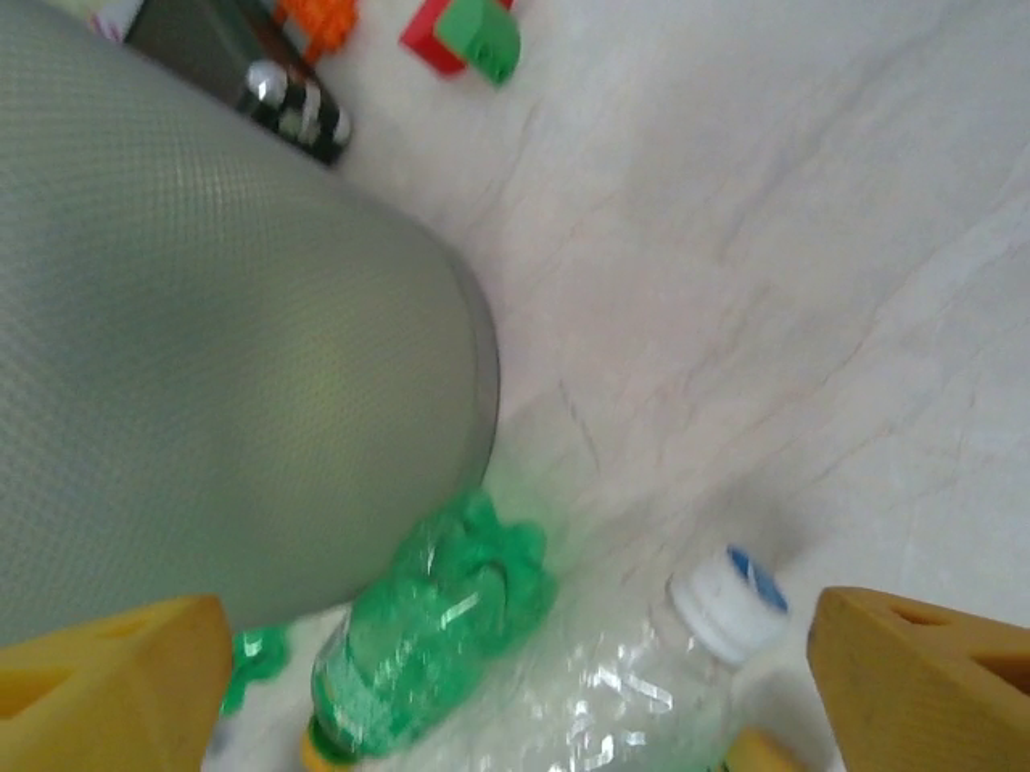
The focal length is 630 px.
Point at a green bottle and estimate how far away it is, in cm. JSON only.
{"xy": [467, 587], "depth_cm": 22.0}
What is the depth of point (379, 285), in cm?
24.0
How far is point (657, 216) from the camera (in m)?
0.261
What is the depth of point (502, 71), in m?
0.316
